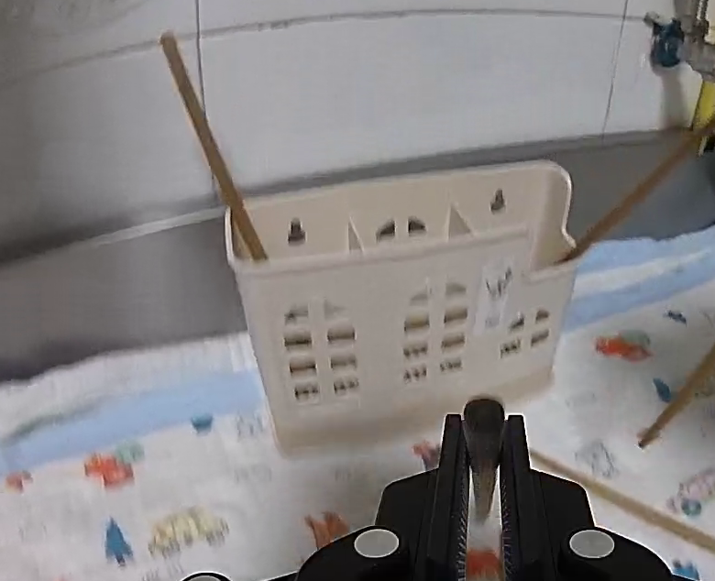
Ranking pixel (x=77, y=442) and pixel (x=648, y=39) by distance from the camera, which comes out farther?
Pixel (x=648, y=39).

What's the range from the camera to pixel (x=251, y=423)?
36.2 centimeters.

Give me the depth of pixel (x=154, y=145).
34.5 centimeters.

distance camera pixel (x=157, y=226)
34.7 centimeters.

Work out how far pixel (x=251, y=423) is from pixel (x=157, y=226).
14.0 centimeters.

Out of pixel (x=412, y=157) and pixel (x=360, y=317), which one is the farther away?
Pixel (x=412, y=157).

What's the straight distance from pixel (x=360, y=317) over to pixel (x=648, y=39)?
36.1 centimeters.

